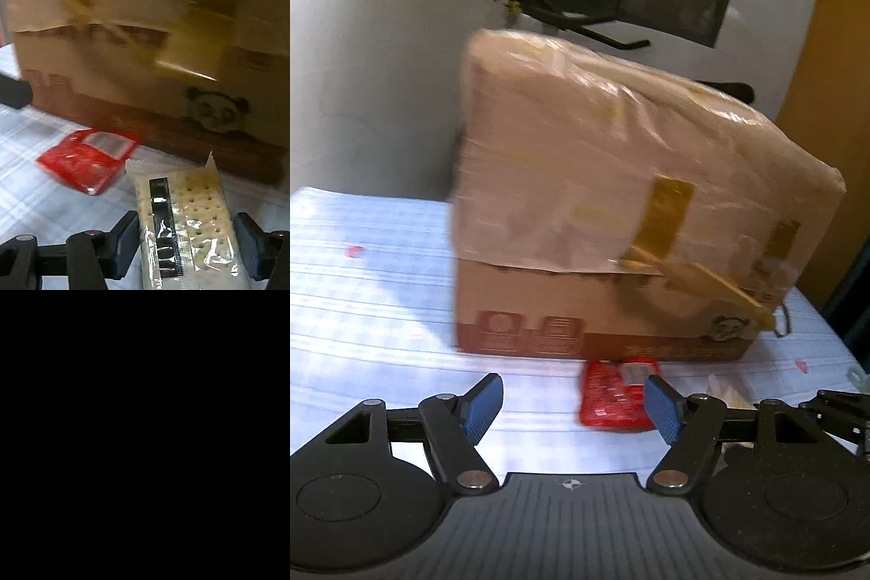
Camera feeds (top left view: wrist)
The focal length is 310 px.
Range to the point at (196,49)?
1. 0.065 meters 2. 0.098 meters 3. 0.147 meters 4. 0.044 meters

3

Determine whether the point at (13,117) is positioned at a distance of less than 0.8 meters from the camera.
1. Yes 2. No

1

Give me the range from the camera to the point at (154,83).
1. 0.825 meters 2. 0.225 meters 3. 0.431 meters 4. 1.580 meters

2

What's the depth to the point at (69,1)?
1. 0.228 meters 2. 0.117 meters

1

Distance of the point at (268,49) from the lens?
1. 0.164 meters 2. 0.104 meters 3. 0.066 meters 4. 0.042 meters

1

